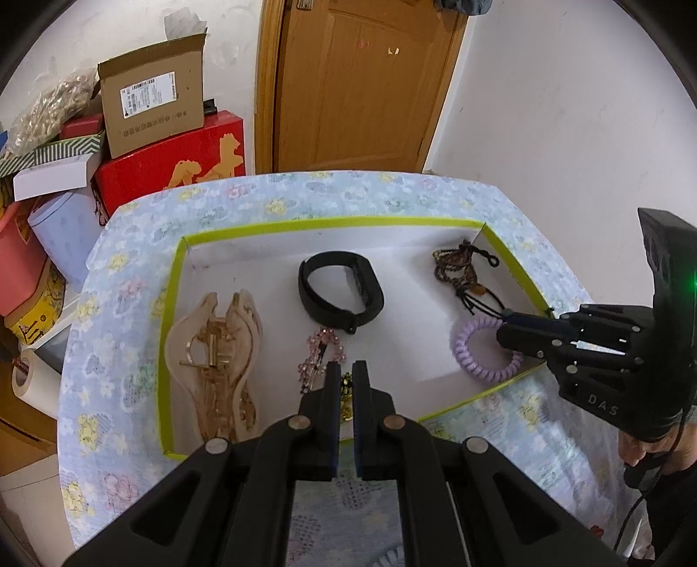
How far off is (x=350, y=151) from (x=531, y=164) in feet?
2.661

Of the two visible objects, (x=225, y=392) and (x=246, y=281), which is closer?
(x=225, y=392)

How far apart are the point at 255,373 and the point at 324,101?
2.985 ft

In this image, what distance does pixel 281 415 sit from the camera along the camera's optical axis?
0.448 ft

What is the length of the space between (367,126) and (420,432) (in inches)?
43.59

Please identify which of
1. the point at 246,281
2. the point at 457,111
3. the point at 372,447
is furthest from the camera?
the point at 457,111

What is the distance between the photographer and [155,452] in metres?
0.107

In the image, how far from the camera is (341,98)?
74.2 cm

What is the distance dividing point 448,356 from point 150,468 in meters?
0.208

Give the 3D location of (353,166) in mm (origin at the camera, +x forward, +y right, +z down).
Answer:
(1037, 38, -561)

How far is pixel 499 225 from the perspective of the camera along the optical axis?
1.022 ft

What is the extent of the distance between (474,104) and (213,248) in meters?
1.390

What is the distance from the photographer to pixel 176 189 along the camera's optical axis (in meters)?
0.258

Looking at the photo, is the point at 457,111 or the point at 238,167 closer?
the point at 238,167

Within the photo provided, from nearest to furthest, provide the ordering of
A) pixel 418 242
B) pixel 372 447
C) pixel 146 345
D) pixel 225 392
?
1. pixel 372 447
2. pixel 225 392
3. pixel 146 345
4. pixel 418 242

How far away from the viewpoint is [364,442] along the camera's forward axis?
69 mm

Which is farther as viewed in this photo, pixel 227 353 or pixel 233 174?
pixel 233 174

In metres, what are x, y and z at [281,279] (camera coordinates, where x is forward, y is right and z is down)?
(0.196, -0.047, -0.015)

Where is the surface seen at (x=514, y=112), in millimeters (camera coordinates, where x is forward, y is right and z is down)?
(796, 757, -835)

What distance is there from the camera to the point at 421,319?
7.59 inches

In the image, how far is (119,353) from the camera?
0.137m

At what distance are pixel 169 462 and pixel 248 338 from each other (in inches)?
3.69

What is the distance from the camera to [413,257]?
0.232 meters
